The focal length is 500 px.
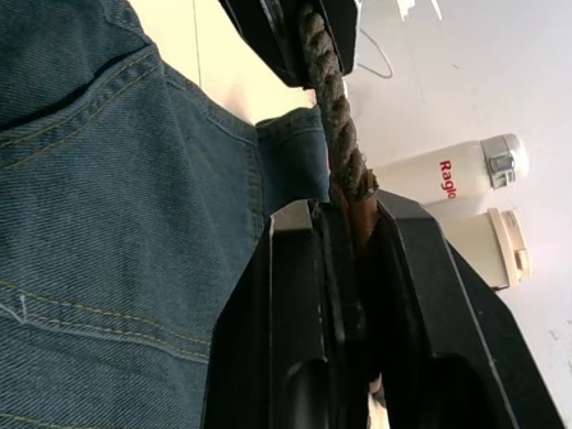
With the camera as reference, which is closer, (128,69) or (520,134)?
(128,69)

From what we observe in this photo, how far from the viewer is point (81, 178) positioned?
7.44 inches

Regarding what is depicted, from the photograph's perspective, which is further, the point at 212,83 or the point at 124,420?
the point at 212,83

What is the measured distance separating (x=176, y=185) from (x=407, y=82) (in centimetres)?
55.6

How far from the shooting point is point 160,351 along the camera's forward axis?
206 mm

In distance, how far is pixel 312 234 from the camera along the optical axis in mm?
73

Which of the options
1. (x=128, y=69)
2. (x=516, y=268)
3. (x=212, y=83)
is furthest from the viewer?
(x=516, y=268)

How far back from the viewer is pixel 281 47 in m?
0.098

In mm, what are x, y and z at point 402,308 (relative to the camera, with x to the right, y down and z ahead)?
(15, 12, 62)

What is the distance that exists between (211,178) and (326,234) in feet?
0.735

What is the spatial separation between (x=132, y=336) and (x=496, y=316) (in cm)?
16.0

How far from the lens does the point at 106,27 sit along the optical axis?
22.7 centimetres

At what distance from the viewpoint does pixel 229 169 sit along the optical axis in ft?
1.039

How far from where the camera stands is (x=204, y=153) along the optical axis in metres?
0.294

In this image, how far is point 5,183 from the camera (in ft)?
0.509

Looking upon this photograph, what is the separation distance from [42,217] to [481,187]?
1.671ft

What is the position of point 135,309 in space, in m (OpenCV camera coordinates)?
(-0.059, 0.037, 0.199)

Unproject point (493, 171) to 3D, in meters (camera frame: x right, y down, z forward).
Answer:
(0.235, -0.049, 0.561)

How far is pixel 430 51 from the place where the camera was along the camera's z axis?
0.729 meters

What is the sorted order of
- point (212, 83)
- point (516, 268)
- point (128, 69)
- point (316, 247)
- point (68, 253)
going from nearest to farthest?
point (316, 247), point (68, 253), point (128, 69), point (212, 83), point (516, 268)

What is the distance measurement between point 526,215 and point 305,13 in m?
0.592

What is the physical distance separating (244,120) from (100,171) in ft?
0.662

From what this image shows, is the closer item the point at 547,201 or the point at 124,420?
the point at 124,420
